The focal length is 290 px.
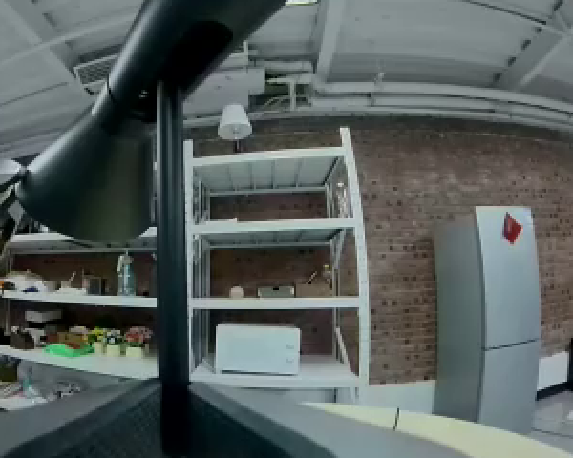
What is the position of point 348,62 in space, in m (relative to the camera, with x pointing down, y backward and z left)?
(-1.347, -2.323, -0.572)

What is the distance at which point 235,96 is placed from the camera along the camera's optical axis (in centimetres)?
212.4

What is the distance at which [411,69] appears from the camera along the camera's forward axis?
2.464m

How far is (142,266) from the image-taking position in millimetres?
1909

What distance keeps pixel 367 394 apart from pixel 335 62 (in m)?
2.548

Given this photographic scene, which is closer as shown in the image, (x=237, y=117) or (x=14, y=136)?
(x=237, y=117)

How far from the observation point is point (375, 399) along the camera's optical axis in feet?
6.703

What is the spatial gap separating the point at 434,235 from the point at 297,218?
3.463 feet

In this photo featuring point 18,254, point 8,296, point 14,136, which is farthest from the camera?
point 14,136

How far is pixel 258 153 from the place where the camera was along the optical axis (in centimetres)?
167.4

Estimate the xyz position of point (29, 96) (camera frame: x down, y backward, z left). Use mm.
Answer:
(-1315, -1809, 2213)

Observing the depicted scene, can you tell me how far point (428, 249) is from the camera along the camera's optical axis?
2327mm

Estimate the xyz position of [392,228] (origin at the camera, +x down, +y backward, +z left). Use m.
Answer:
(-0.011, -2.343, -0.822)

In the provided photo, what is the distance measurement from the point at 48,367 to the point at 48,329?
1.031 ft

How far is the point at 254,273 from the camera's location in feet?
7.034

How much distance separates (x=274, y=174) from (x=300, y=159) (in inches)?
11.34

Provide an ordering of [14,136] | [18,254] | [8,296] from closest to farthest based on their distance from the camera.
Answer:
[8,296], [18,254], [14,136]

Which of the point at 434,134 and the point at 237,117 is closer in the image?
the point at 237,117

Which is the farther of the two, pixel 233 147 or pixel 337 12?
pixel 233 147

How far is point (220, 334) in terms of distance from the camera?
143.1cm

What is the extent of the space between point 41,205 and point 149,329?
2061 millimetres

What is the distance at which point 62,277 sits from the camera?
75.16 inches

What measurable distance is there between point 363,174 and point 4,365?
3.216 meters
